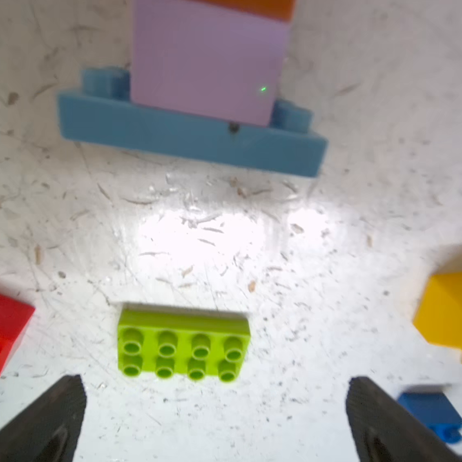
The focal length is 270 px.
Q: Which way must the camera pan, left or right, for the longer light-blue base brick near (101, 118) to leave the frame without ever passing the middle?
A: Right
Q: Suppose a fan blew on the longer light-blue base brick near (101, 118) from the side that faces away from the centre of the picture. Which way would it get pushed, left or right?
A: Right
